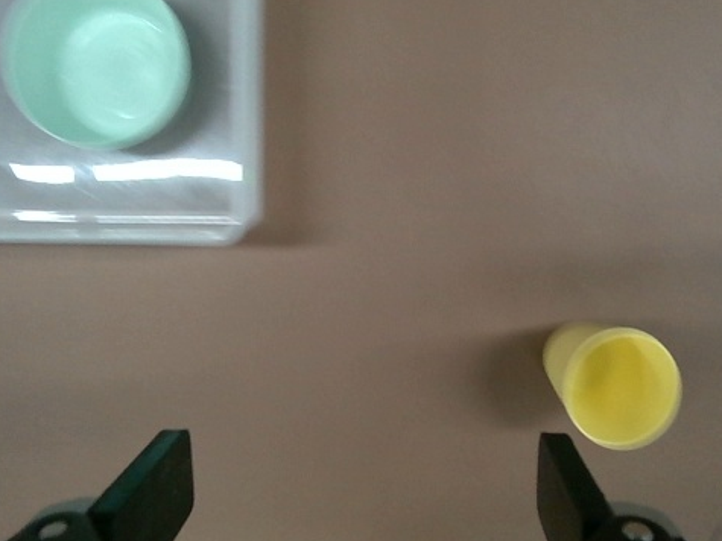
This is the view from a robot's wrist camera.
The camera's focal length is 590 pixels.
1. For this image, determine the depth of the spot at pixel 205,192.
44.8 cm
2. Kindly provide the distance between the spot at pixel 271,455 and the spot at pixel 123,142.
25.9 cm
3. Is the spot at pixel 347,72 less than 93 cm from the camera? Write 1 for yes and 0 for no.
1
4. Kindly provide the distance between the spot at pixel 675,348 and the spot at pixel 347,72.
33.5 cm
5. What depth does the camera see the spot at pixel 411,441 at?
46.4 cm
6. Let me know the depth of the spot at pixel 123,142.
43.0 cm
